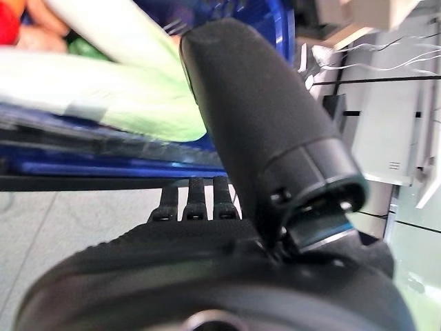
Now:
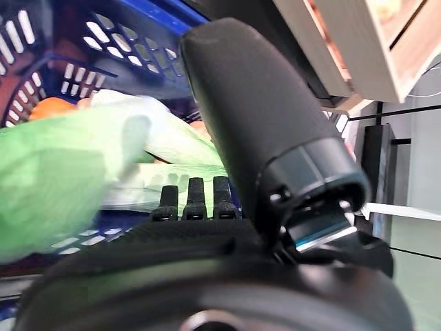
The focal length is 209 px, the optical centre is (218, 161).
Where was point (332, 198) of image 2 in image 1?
on the gripper
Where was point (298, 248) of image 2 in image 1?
moved
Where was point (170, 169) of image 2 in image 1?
[151, 81]
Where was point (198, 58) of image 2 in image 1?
on the gripper
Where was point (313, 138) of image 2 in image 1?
on the gripper
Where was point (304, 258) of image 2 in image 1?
on the gripper
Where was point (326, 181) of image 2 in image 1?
on the gripper
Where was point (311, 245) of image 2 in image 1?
moved
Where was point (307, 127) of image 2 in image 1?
on the gripper
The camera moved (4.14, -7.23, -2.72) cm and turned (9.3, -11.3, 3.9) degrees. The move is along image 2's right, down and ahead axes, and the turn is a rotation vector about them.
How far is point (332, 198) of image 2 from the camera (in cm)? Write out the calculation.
In image 1: it moves with the camera, so can't triangulate
Depth by eye ≈ 5.7 cm
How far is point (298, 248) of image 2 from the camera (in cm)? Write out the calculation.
In image 1: it moved, so can't triangulate
Depth by eye ≈ 5.7 cm
